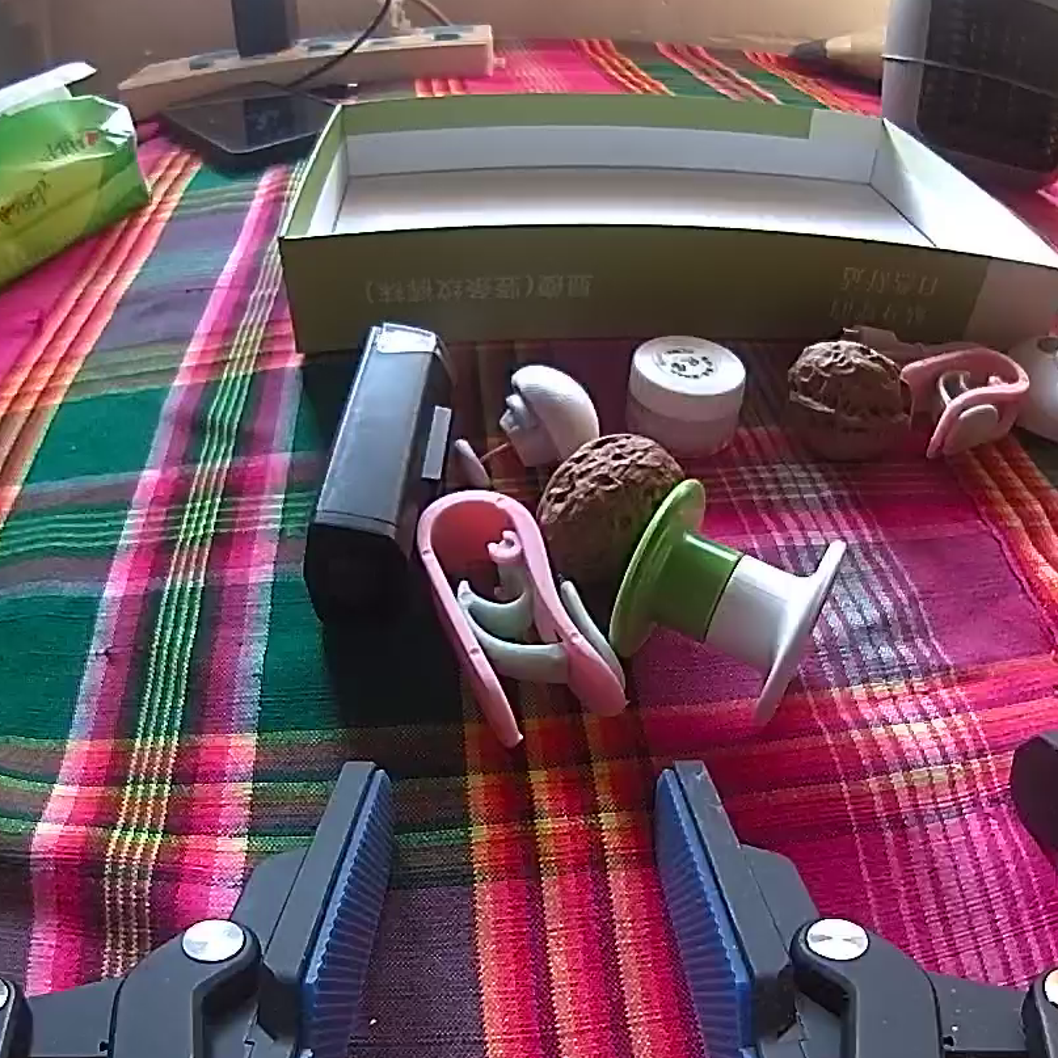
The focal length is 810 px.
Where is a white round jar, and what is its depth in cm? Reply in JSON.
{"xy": [687, 392], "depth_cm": 17.3}
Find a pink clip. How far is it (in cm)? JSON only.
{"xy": [514, 610], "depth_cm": 13.9}
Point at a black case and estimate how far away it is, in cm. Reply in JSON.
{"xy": [375, 463], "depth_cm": 14.6}
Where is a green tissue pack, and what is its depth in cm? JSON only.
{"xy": [0, 202], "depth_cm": 24.6}
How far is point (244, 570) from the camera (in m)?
0.161
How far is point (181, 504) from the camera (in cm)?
17.6
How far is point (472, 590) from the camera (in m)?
0.145
